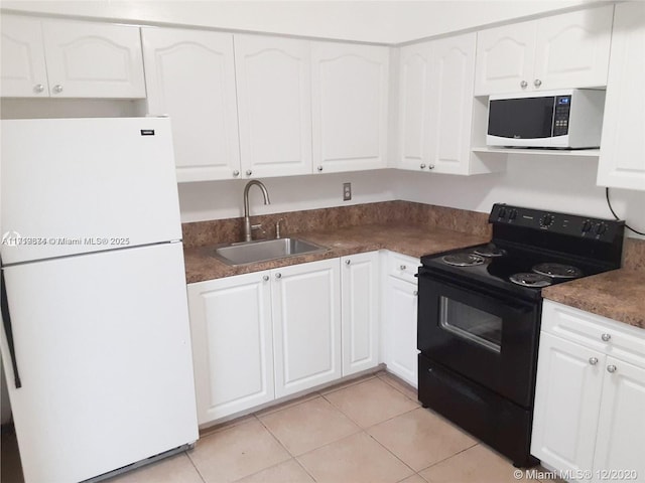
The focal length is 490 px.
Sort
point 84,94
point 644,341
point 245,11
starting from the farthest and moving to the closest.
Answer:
point 245,11, point 84,94, point 644,341

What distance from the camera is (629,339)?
1.75 meters

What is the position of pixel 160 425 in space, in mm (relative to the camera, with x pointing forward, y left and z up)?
(2238, 739, -840)

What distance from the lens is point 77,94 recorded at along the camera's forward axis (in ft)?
7.14

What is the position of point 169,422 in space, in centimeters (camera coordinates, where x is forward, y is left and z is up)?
(226, 70, -83)

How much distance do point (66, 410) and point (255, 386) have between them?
91cm

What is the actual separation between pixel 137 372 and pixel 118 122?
1.06 metres

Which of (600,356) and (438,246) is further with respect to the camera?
(438,246)

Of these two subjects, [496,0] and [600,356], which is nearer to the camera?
[600,356]

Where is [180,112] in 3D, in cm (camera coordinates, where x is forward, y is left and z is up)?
(241, 70, 64)

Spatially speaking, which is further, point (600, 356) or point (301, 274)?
point (301, 274)

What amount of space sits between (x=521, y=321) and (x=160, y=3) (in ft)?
7.23

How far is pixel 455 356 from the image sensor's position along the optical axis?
2.40 meters

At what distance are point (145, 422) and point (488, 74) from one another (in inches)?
92.1

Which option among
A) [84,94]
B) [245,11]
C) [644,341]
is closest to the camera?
[644,341]

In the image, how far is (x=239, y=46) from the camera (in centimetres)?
250

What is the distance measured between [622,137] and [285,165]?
63.9 inches

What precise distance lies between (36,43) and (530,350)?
7.99 ft

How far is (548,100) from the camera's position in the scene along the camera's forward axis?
2162 mm

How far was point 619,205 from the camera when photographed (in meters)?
2.32

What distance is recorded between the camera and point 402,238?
2.95m

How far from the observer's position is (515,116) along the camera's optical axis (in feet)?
7.61

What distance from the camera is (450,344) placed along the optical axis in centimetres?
241
